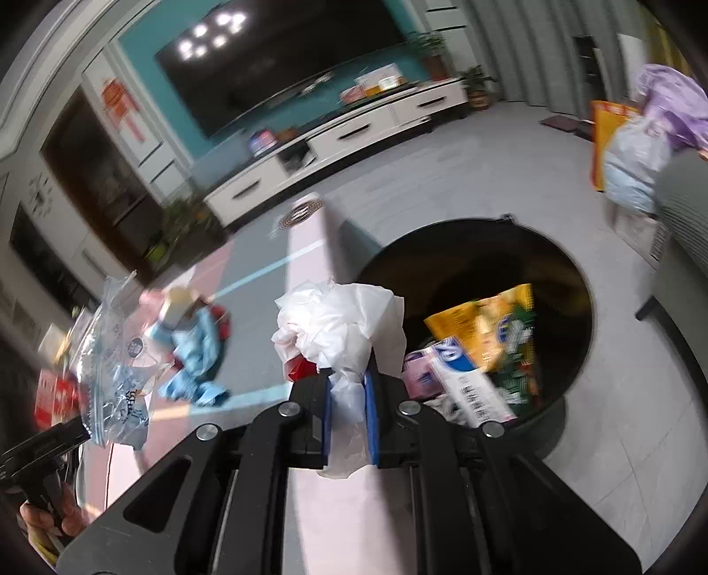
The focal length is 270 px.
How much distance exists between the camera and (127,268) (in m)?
2.21

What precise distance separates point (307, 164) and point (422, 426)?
1932mm

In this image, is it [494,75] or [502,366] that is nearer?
[502,366]

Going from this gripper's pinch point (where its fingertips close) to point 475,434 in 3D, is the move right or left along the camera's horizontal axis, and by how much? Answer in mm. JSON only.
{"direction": "right", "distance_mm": 37}

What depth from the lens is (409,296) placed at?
319 millimetres

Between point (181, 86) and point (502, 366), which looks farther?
point (181, 86)

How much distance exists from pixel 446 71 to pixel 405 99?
1.822 feet

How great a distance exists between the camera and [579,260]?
0.59 metres

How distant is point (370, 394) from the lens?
0.292 ft

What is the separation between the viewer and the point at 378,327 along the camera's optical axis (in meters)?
0.13

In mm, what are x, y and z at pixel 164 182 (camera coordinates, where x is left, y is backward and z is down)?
(1572, -1774, -881)

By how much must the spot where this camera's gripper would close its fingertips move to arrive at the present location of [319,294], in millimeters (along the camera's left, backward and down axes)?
(17, -11, -32)

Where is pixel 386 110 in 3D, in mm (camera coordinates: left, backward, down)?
(-242, -1557, -1195)

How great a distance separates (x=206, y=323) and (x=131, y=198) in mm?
3692

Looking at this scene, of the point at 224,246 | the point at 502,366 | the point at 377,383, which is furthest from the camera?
the point at 224,246

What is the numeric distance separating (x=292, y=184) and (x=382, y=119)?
77.5cm

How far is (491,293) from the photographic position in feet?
1.00

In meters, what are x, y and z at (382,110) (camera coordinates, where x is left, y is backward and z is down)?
(-0.214, -1.553, -1.194)

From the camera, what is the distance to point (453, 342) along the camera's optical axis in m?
0.30

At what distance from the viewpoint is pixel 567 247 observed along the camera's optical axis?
63.8 centimetres

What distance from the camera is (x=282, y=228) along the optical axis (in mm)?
478

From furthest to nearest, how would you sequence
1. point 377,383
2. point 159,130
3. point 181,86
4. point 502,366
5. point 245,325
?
1. point 159,130
2. point 181,86
3. point 245,325
4. point 502,366
5. point 377,383

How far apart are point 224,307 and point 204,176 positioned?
1790 millimetres

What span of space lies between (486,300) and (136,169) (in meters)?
2.59

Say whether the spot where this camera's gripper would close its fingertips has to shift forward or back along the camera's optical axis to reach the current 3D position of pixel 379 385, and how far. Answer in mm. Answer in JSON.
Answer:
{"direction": "back", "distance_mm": 37}

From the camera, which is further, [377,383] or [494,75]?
[494,75]

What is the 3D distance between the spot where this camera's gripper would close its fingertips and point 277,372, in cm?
15.3
